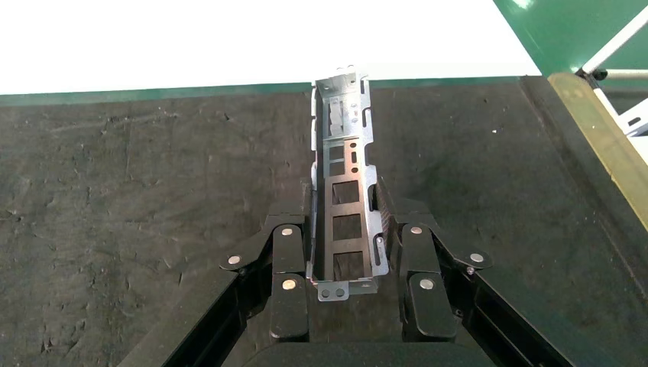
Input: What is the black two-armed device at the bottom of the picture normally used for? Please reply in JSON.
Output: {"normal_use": "grasping and holding objects"}
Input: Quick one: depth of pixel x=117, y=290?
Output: 174 mm
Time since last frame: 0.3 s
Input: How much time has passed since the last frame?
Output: 0.3 s have passed since the last frame.
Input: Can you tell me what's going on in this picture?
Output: A black two-jaw gripper is positioned around a long, silvery metal bracket with rectangular cutouts, above a dark, scuffed surface.
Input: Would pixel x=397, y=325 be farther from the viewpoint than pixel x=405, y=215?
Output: Yes
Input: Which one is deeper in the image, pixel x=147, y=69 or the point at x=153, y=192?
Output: Pixel x=147, y=69
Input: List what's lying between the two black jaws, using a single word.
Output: Bracket
